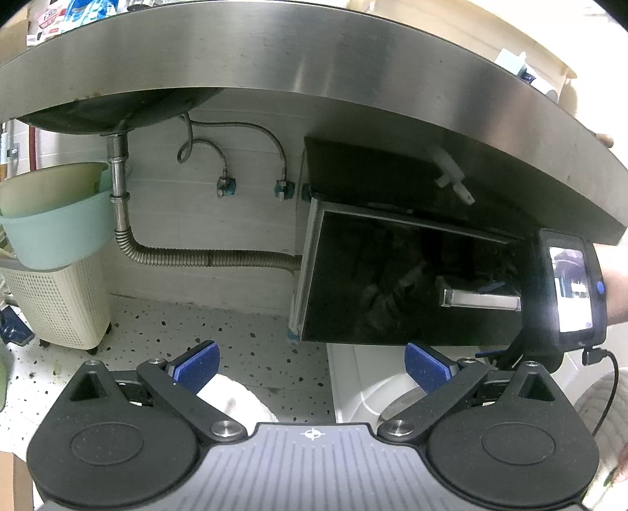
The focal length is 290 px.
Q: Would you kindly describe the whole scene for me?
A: The view looks under a metal counter with a sink, where pipes run along a pale wall above a speckled floor. Basins and a basket are on the left, and a dark, glossy cabinet with a metal handle is on the right. A gripper with blue-tipped fingers is in the foreground, and a device with a lit screen is near a person's arm on the right.
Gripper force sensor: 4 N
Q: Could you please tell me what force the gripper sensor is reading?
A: The gripper force sensor is reading 4 N.
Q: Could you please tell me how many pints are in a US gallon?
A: Eight pints
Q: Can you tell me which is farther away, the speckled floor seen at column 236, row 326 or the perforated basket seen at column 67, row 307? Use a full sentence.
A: Comparing how far the speckled floor seen at column 236, row 326 and the perforated basket seen at column 67, row 307 are from the camera, the farther is the speckled floor.
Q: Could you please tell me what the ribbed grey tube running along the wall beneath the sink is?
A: It is a flexible drain hose coming from the sink.
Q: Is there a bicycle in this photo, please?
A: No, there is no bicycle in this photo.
